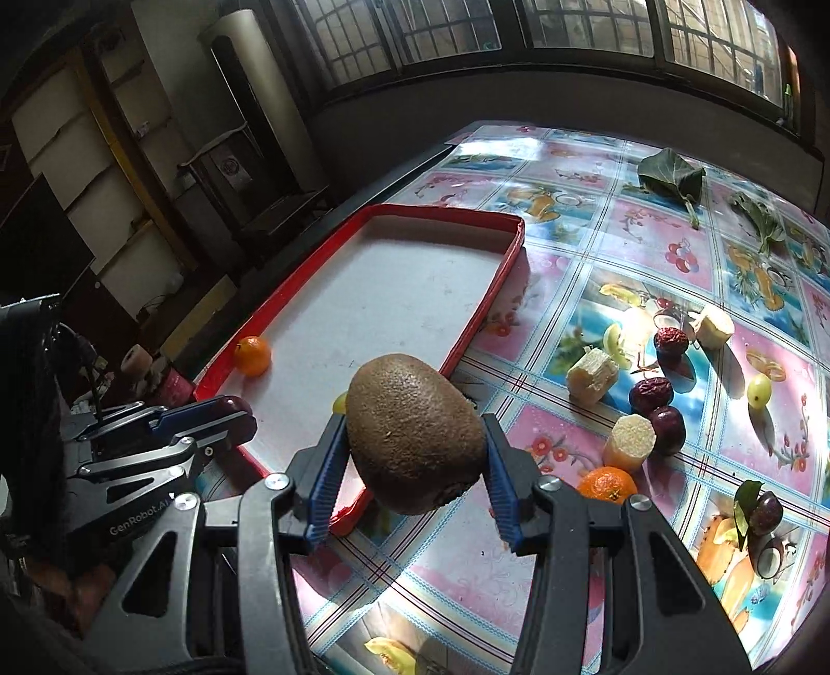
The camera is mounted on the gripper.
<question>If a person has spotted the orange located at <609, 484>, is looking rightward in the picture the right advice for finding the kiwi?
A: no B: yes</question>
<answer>A</answer>
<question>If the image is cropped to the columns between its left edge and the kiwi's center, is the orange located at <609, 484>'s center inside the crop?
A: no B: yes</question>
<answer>A</answer>
